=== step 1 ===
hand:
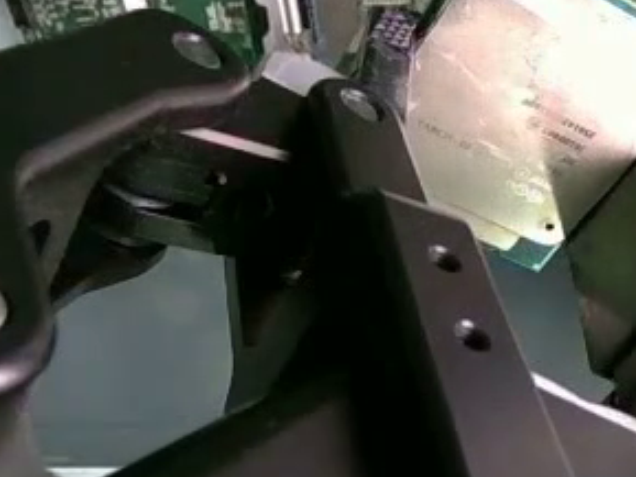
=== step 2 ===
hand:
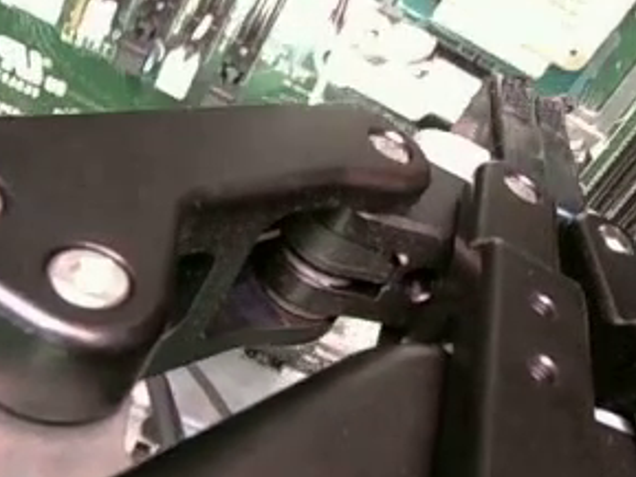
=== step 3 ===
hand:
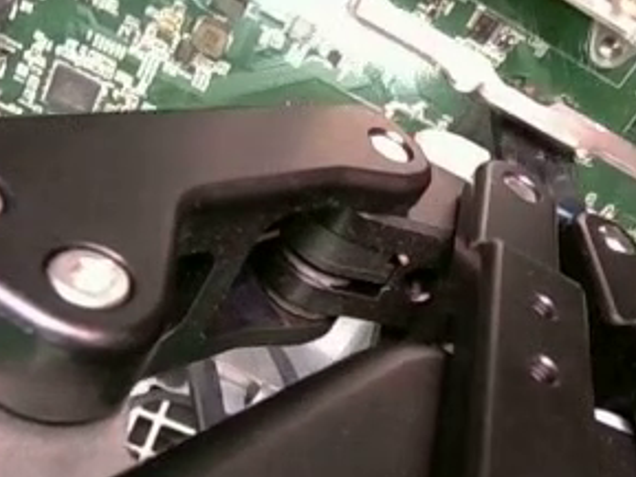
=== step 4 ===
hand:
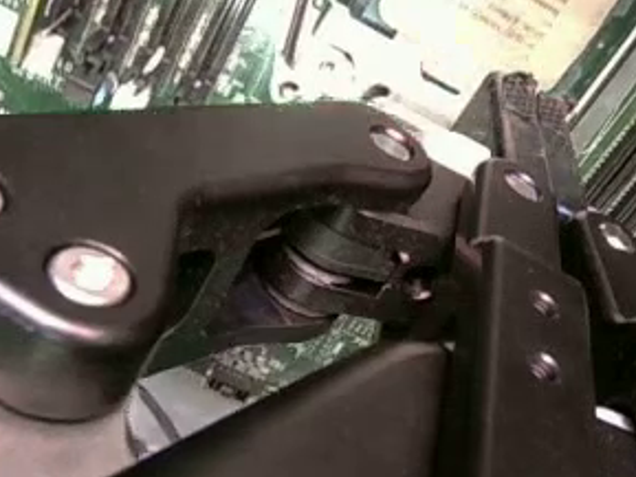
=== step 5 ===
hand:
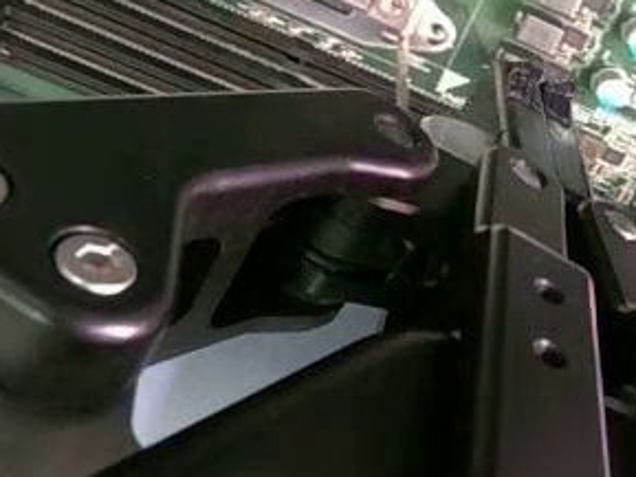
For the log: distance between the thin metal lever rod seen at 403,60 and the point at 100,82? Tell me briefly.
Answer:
Best guess: 7.9 cm.
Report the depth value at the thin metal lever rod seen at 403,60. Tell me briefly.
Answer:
Maybe 21.7 cm.
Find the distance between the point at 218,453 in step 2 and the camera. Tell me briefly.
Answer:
About 7.0 cm.
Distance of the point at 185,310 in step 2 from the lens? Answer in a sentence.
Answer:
It's about 10.0 cm away.
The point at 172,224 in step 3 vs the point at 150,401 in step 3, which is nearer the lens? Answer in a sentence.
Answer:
The point at 172,224 in step 3 is closest.
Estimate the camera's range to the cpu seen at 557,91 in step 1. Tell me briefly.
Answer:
14.6 cm or so.
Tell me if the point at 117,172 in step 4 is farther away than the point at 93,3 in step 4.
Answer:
nope
